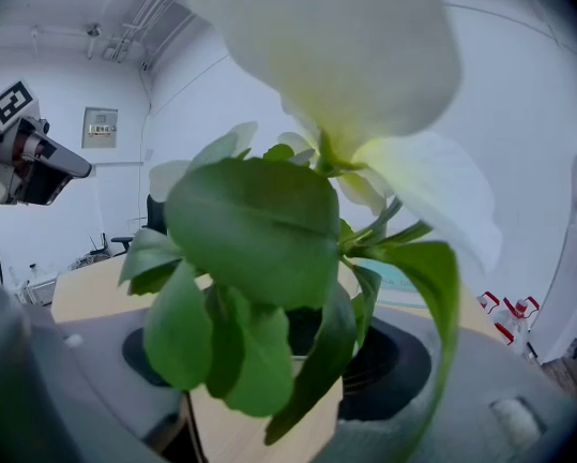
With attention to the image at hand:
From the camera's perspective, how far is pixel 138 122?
131.5cm

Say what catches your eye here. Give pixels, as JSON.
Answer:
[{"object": "leaves", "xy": [248, 273]}, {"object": "big white flower", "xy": [357, 47]}]

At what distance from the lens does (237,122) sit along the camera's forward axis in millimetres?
949

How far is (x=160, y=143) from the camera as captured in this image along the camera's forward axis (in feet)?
4.661

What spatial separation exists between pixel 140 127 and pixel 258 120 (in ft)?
6.255

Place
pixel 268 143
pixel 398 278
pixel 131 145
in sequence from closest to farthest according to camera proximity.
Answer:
pixel 398 278
pixel 268 143
pixel 131 145

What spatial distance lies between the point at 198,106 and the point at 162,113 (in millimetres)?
812

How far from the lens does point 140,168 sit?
1517 millimetres

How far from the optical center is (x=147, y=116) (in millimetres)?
1374

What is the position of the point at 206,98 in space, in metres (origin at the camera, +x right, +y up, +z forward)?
(-0.664, 1.118, 0.996)

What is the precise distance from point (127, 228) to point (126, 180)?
0.630 meters

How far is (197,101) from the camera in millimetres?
1040

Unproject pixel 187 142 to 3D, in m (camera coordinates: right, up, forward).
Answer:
(-0.919, 0.831, 1.200)

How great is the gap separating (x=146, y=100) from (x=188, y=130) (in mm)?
1294

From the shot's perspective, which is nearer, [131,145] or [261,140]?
[261,140]

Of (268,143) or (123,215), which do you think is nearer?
(268,143)

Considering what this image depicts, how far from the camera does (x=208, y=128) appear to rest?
1.062 meters

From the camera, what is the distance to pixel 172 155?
53.12 inches
